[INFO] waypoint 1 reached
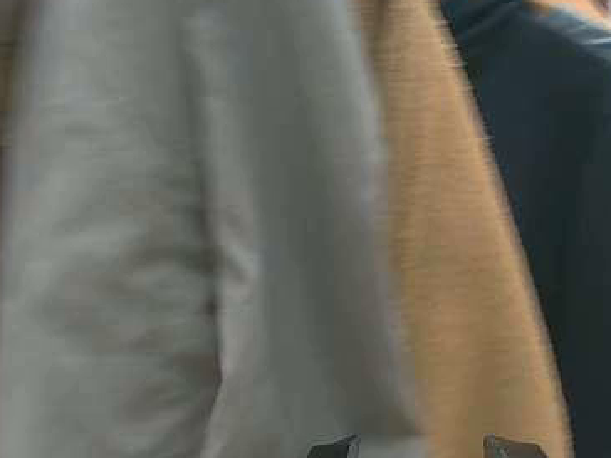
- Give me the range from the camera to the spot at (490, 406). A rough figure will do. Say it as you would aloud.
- Two hundred fifty-three millimetres.
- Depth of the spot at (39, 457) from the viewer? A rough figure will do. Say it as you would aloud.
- One hundred ninety-two millimetres.
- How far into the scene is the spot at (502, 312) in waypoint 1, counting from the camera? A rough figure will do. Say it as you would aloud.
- Two hundred fifty-eight millimetres.
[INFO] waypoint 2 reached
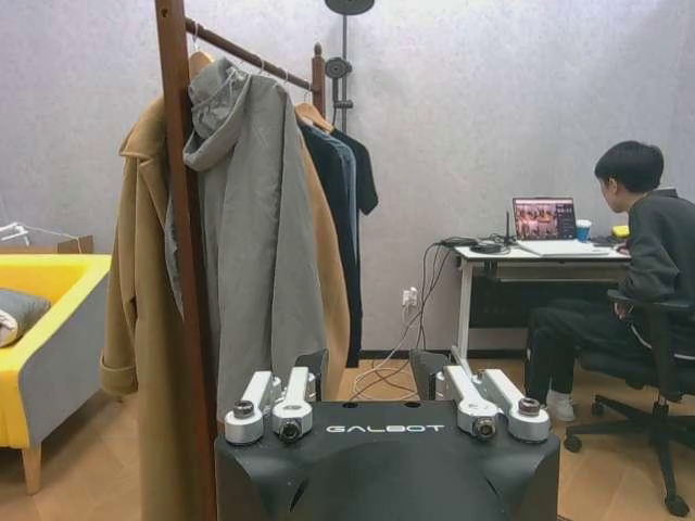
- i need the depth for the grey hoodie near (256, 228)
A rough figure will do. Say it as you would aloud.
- Seven hundred seventy-eight millimetres.
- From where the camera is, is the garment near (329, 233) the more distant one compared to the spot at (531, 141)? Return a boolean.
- False
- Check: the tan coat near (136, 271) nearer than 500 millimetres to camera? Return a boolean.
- False
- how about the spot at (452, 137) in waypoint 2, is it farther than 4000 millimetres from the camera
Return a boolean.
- False
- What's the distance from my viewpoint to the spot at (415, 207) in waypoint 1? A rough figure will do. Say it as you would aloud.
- Two hundred forty-nine millimetres.
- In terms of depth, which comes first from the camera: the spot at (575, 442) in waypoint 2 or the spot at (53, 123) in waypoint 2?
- The spot at (575, 442) in waypoint 2.
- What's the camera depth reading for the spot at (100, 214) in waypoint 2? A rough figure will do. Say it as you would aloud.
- Two thousand four hundred fifty-one millimetres.
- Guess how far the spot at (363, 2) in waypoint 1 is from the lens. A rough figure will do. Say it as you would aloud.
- Two hundred fifty-one millimetres.
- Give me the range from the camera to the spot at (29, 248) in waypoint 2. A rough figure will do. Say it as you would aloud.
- Two thousand three hundred six millimetres.
